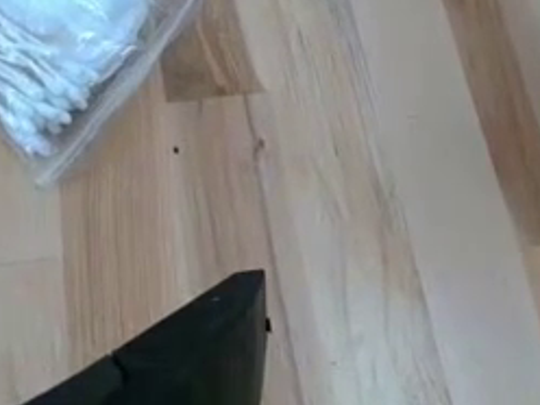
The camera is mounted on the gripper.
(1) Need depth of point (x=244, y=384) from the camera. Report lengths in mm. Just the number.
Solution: 93
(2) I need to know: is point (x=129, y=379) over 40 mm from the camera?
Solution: Yes.
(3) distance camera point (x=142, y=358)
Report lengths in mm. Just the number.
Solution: 77
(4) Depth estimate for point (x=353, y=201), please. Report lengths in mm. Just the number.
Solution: 285
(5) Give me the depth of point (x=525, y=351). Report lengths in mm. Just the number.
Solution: 266
